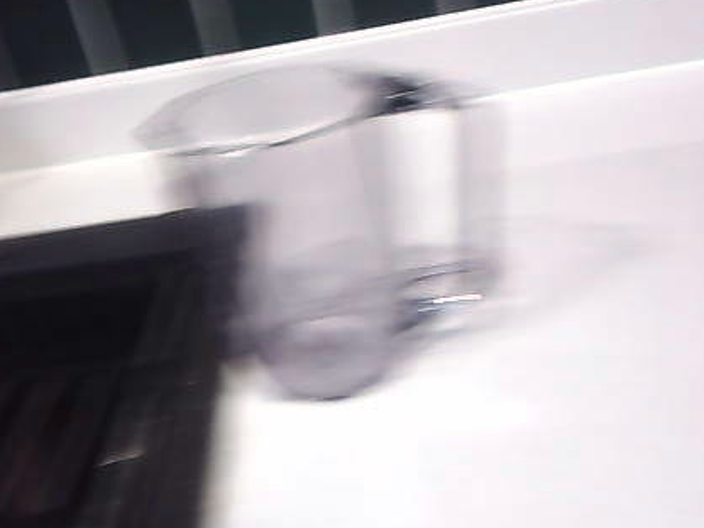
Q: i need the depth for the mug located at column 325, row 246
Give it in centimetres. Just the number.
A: 24.1
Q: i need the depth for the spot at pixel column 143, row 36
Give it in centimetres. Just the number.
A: 50.2
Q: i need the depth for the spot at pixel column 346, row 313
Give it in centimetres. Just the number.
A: 25.7
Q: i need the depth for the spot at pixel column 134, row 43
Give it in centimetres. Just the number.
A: 50.4
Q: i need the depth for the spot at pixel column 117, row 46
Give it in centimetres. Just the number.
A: 50.5
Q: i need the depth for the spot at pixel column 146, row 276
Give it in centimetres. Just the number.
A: 39.1
